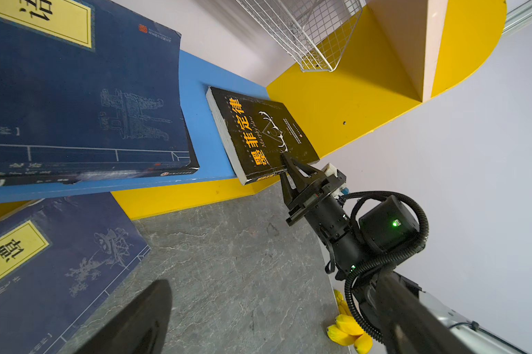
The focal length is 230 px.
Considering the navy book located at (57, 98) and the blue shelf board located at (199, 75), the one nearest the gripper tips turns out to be the navy book.
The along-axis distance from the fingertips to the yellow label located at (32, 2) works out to 126 millimetres.
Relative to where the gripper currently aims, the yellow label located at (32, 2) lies 158 millimetres left and 107 millimetres up.
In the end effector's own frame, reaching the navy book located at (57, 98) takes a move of 144 millimetres left, 53 millimetres up and 101 millimetres forward.
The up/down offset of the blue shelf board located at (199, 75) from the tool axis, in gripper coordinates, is 38 millimetres up.
